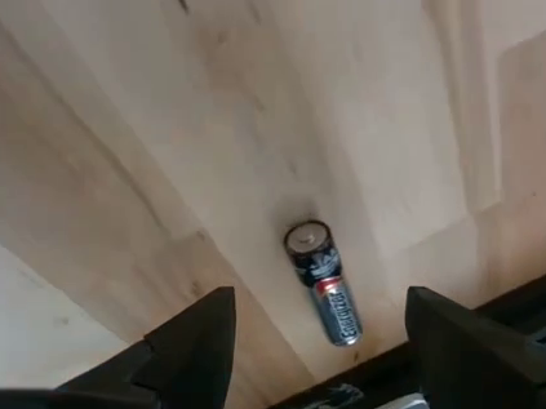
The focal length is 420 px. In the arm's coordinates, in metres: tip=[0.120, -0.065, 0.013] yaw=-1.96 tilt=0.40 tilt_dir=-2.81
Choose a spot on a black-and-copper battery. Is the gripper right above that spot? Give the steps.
Black-and-copper battery: at (307, 240)
Going straight down, the gripper lands at: (306, 272)
Offset right in the image ≈ 0.001 m
Offset up in the image ≈ 0.009 m
Image right, in the arm's axes = (cos(yaw), sin(yaw)) = (cos(-1.96), sin(-1.96)) = (-0.379, -0.925)
Image up, in the arm's axes = (-sin(yaw), cos(yaw)) = (0.925, -0.379)
Move = offset right × image right + offset up × image up = 0.001 × (-0.379, -0.925) + 0.009 × (0.925, -0.379) = (0.008, -0.004) m
Target = tip + move = (0.120, -0.065) + (0.008, -0.004) = (0.128, -0.069) m
Length of the move = √(0.008² + (-0.004)²) = 0.009 m
Lined up (within 0.02 m)? 0.009 < 0.02, so yes
